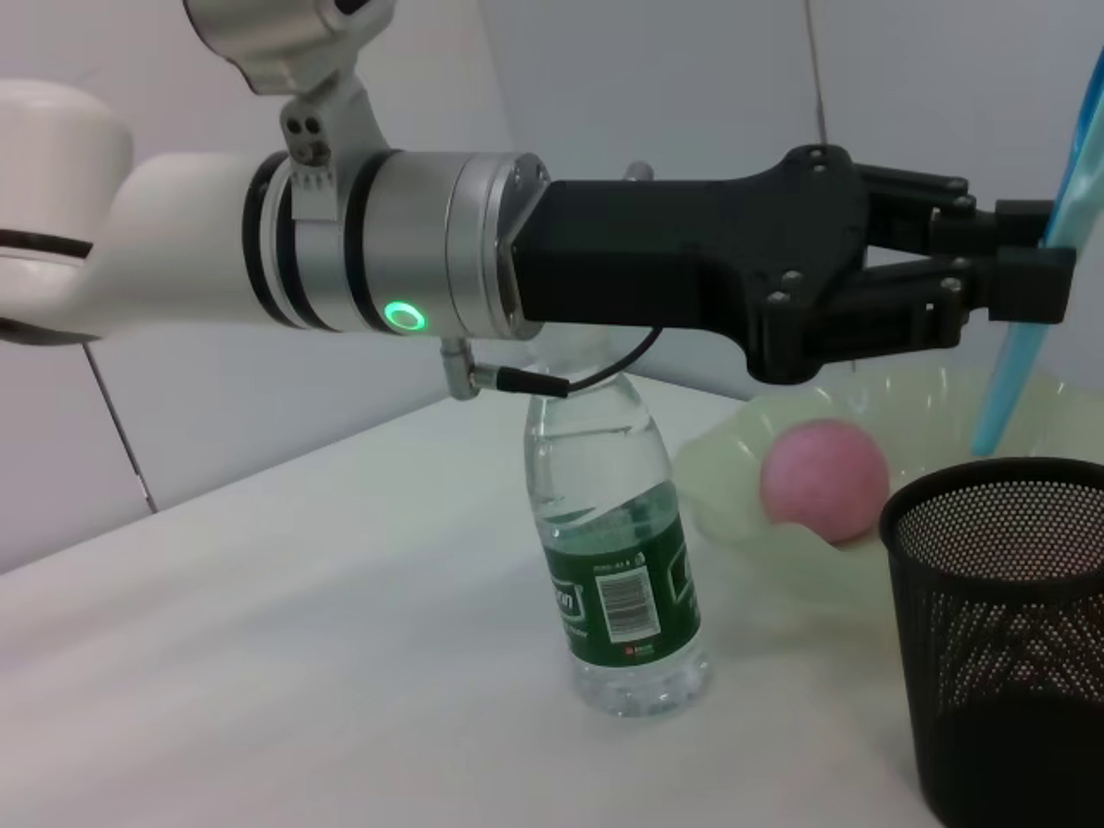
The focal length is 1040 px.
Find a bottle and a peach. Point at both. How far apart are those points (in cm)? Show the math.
Bottle: pixel (613, 559), depth ≈ 41.5 cm
Peach: pixel (827, 482), depth ≈ 51.5 cm
Offset across the image ≈ 11.3 cm
Depth offset = 51.5 − 41.5 = 10.0 cm
Total distance = √(offset across the image² + depth offset²) = √(11.3² + 10.0²) = 15.1 cm
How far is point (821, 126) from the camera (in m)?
0.61
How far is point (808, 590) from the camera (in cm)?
46.2
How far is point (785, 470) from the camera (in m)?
0.53
